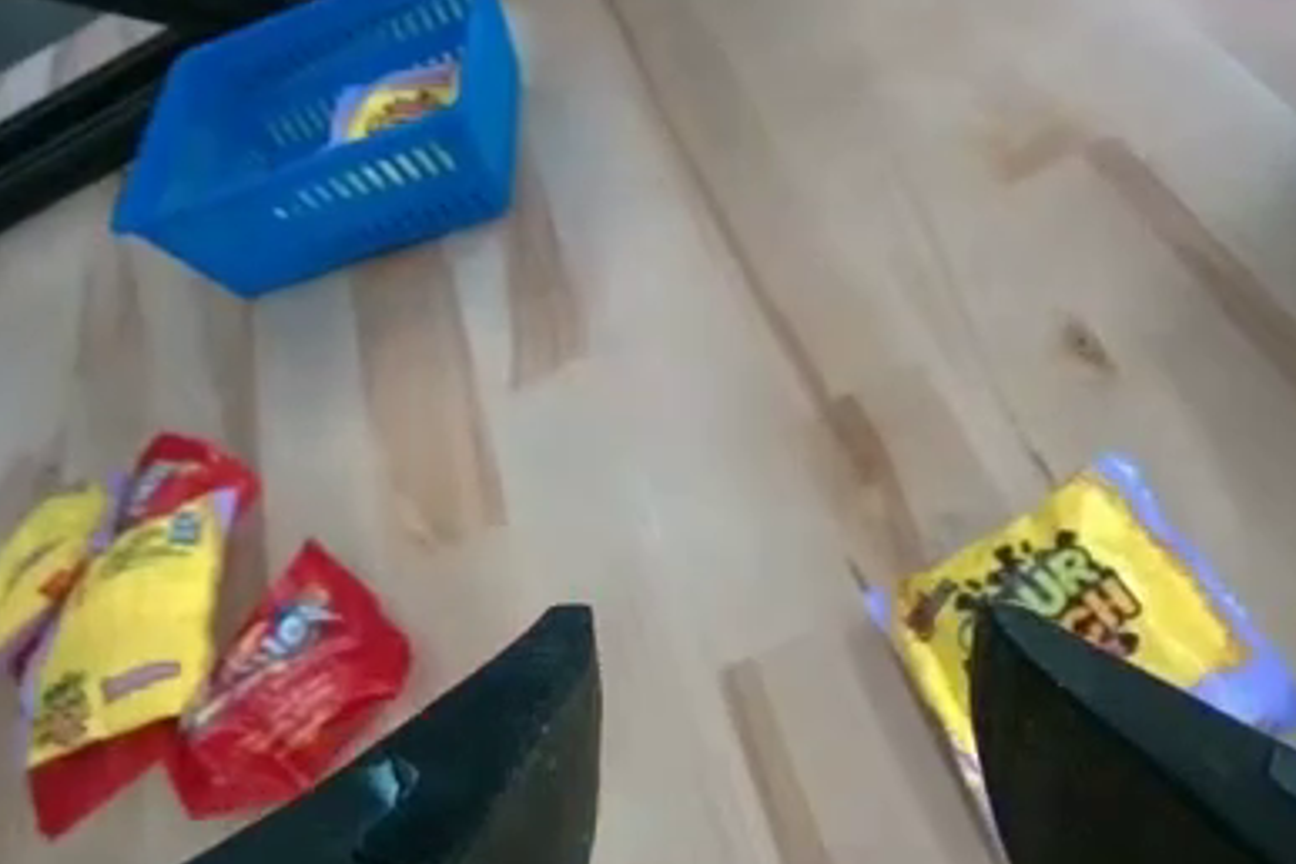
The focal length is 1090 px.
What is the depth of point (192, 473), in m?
0.372
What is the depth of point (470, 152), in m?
0.392
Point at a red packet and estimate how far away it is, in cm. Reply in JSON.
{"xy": [309, 671], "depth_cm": 31.2}
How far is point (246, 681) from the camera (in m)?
0.313
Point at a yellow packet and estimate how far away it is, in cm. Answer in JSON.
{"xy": [35, 564], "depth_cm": 36.2}
